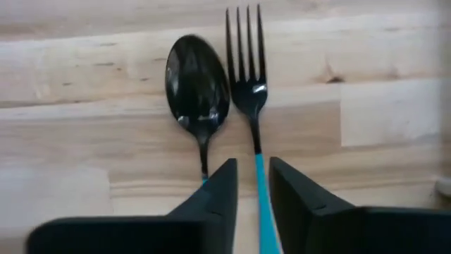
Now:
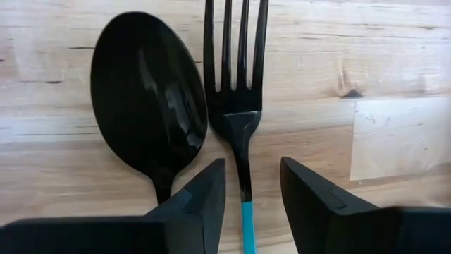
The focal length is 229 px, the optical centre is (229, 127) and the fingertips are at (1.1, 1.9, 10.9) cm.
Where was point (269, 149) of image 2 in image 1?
[274, 120]
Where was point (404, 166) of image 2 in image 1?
[388, 136]
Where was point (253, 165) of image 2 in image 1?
[262, 131]
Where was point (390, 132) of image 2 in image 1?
[372, 109]
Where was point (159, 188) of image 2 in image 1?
[201, 144]
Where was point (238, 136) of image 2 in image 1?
[251, 110]
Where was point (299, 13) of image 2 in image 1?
[291, 28]
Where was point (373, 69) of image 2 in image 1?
[350, 62]
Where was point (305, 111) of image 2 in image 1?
[300, 93]
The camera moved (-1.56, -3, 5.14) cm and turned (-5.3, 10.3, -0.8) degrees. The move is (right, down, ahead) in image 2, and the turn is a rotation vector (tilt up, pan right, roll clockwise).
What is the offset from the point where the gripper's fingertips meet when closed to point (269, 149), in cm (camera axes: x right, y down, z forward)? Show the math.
In image 1: (274, 120)
Lens distortion: small
Without the rotation = (274, 120) rotated by (5.3, -10.3, 0.8) degrees = (233, 99)
Parallax in y = 99 − 149 = -50 px
Pixels from centre = 99 − 127 = -28 px
Depth = (focal length × move down − pixels from centre × move ahead) / parallax = (229 × (-3) − (-28) × 5.14) / (-50) = (-687 − (-143.92)) / (-50) = -543.08 / (-50) = 10.9 cm
Right of the camera = (x − centre x) × depth / focal length = (269 − 229) × 10.9 / 229 = 1.9 cm
Down from the camera = (y − centre y) × depth / focal length = (149 − 127) × 10.9 / 229 = 1.0 cm
From the fingertips = (right, down, depth) − fingertips = (1.9, 1.0, 10.9) − (1.1, 1.9, 10.9) = (0.8, -0.9, 0.0) cm
Between the fingers? yes
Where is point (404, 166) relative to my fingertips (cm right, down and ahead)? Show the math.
In image 1: (388, 136)
Lens distortion: small
Without the rotation = (388, 136) rotated by (5.3, -10.3, 0.8) degrees = (333, 117)
Parallax in x = 333 − 404 = -71 px
Pixels from centre = 333 − 229 = 104 px
Depth = (focal length × move right − pixels from centre × move ahead) / parallax = (229 × (-1.56) − 104 × 5.14) / (-71) = (-357.24 − 534.56) / (-71) = -891.8 / (-71) = 12.6 cm
Right of the camera = (x − centre x) × depth / focal length = (404 − 229) × 12.6 / 229 = 9.6 cm
Down from the camera = (y − centre y) × depth / focal length = (166 − 127) × 12.6 / 229 = 2.1 cm
From the fingertips = (right, down, depth) − fingertips = (9.6, 2.1, 12.6) − (1.1, 1.9, 10.9) = (8.5, 0.2, 1.7) cm
Between the fingers? no
